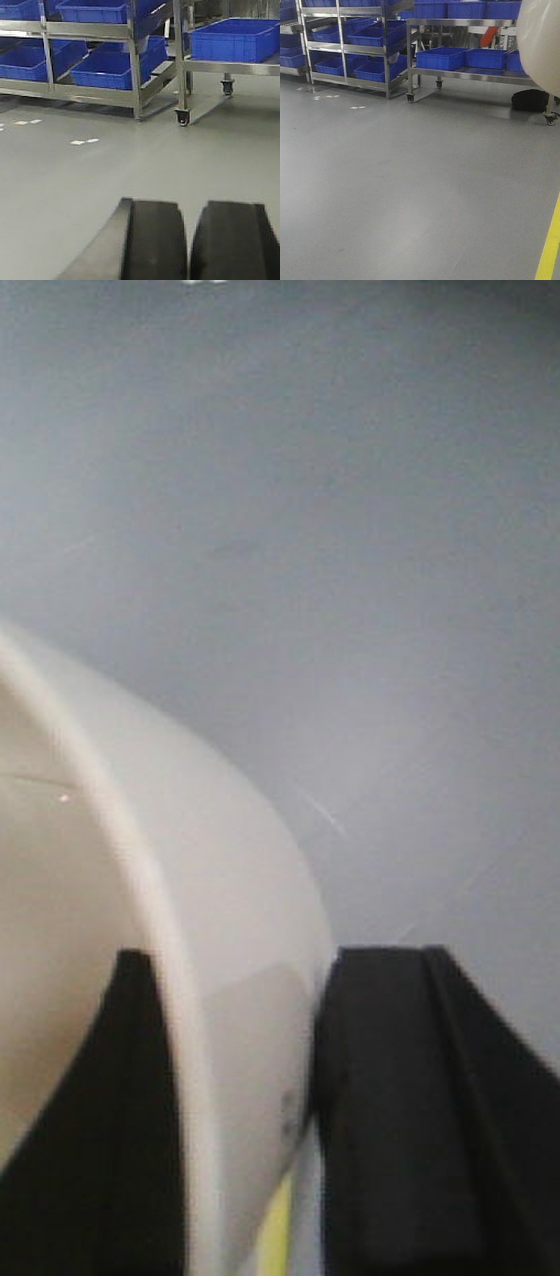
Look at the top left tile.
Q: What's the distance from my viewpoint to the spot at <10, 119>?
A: Maybe 323.5 centimeters.
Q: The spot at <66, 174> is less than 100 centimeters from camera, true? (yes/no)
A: No
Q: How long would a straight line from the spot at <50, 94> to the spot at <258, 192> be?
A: The distance is about 164.6 centimeters.
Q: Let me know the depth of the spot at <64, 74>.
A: Its depth is about 338.8 centimeters.
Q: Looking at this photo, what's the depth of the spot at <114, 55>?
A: The spot at <114, 55> sits about 334.1 centimeters away.
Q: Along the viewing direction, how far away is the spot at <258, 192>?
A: Its depth is about 213.0 centimeters.
